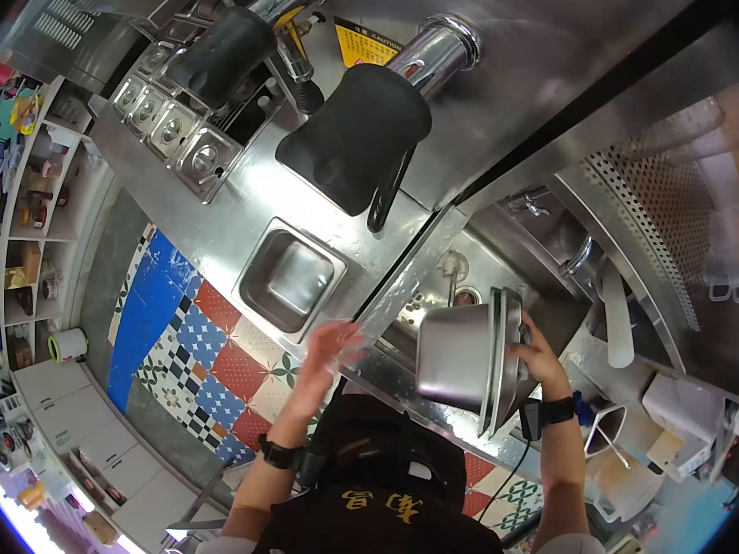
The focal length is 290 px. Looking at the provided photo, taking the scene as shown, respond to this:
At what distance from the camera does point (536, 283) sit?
0.78 meters

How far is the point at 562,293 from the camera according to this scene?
2.409 feet

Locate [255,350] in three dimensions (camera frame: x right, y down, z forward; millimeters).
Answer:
(-638, 417, 1483)

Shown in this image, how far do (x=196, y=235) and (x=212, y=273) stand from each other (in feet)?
0.34

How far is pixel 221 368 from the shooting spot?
4.978 feet

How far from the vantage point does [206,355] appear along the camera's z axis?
1.52 metres

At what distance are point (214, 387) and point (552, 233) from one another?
1899 millimetres

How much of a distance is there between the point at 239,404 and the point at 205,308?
63.7 cm

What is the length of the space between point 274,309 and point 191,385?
1574mm

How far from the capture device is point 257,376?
4.923 feet

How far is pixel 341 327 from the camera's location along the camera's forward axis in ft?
1.21

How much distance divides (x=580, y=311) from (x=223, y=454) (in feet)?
7.47

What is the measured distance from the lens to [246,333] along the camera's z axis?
58.36 inches

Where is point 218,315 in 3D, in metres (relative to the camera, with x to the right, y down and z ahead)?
(-0.863, 0.226, 1.479)

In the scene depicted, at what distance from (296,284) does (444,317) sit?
34.7cm

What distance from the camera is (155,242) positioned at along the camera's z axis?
1.50 metres

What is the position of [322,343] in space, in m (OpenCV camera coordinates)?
(-0.059, 0.085, 0.353)

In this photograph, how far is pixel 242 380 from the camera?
1.52 metres
